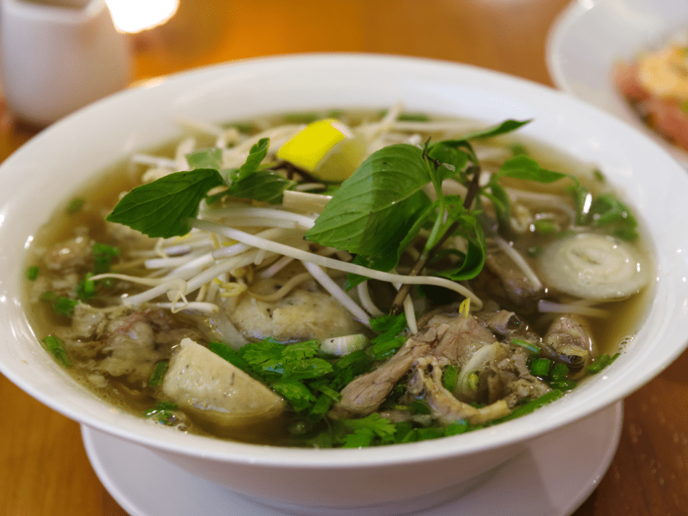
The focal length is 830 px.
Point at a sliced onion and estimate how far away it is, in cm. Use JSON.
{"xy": [593, 267], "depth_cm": 27.6}
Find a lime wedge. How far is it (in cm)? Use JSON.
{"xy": [324, 150], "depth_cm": 26.1}
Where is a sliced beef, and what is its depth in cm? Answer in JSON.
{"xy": [422, 344], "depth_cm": 23.7}
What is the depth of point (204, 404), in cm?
23.0
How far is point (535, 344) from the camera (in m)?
0.25
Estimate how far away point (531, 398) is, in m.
0.23
